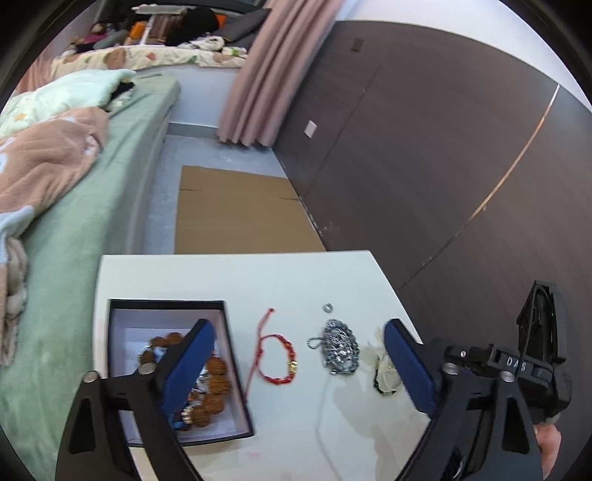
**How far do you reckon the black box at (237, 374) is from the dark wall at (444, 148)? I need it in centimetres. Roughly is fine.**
81cm.

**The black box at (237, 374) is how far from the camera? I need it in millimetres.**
155mm.

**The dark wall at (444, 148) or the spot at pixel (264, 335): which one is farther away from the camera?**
The dark wall at (444, 148).

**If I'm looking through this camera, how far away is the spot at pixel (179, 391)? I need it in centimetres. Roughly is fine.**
6cm.

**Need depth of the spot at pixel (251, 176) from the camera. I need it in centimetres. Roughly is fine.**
130cm.

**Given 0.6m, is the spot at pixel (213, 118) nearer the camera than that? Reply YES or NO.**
NO.

